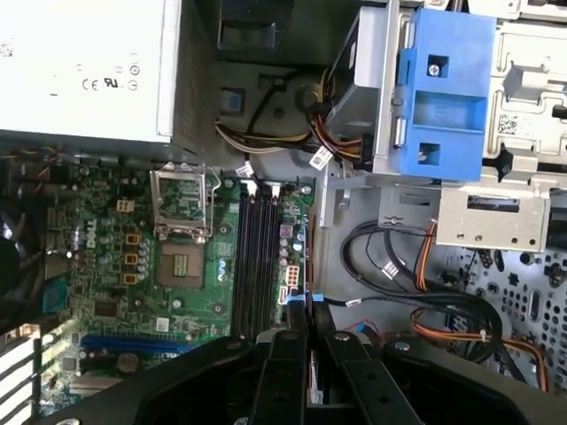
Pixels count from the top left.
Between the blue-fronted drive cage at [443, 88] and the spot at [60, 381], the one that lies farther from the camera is the spot at [60, 381].
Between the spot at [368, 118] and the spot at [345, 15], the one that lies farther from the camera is the spot at [368, 118].
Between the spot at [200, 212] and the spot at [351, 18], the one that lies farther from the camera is the spot at [200, 212].
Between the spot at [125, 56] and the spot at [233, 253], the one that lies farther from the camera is the spot at [233, 253].
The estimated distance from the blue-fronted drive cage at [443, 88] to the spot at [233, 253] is 22.4 centimeters.
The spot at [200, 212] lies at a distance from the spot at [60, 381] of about 21.1 centimeters.
